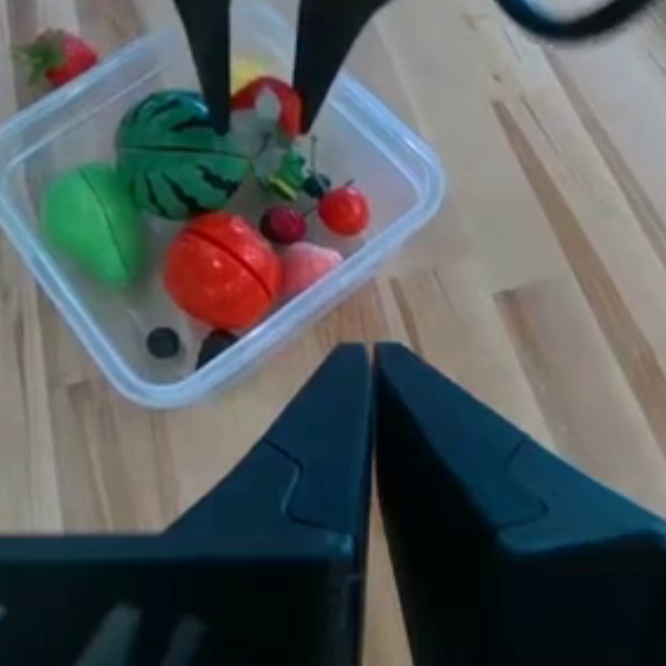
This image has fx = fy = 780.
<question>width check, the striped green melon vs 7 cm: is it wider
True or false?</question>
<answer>False</answer>
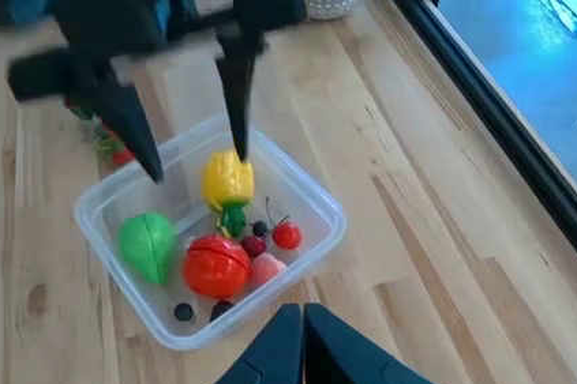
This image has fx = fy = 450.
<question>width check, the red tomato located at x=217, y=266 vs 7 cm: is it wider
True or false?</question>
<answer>False</answer>
